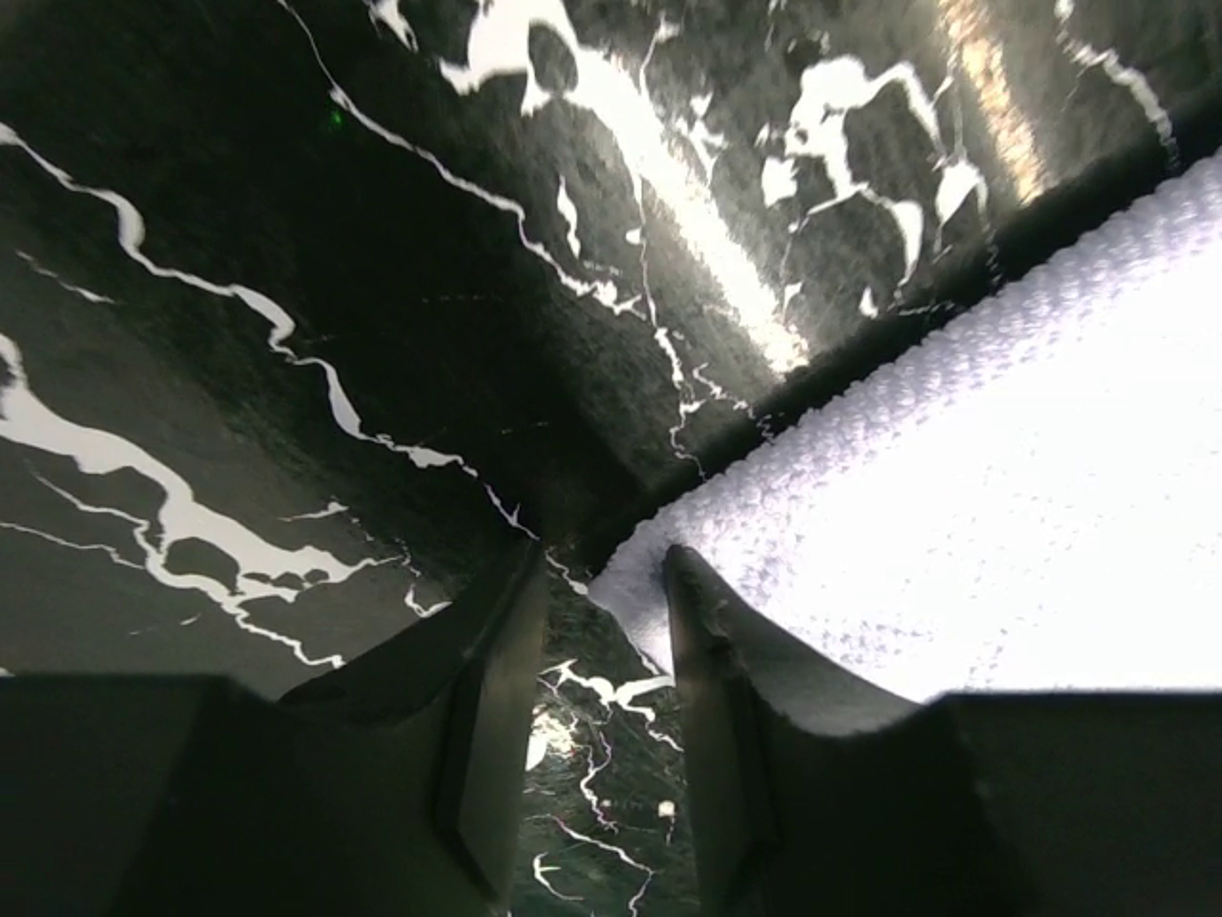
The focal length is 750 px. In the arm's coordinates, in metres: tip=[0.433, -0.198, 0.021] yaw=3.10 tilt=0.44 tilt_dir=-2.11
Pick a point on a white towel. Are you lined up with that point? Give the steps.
White towel: at (995, 516)
Going straight down, the gripper lands at: (598, 546)
Error right in the picture: about 0.088 m
Error up in the picture: about 0.002 m
Picture right, in the arm's axes = (cos(yaw), sin(yaw)) = (cos(3.10), sin(3.10)) = (-0.999, 0.042)
Picture up, in the arm's axes = (-sin(yaw), cos(yaw)) = (-0.042, -0.999)
Move = error right * picture right + error up * picture up = 0.088 * (-0.999, 0.042) + 0.002 * (-0.042, -0.999) = (-0.088, 0.002) m
Goal = tip + move = (0.433, -0.198) + (-0.088, 0.002) = (0.345, -0.196) m
Distance to move = sqrt((-0.088)^2 + 0.002^2) = 0.088 m
Lined up (within 0.02 m)? 0.088 >= 0.02, so no
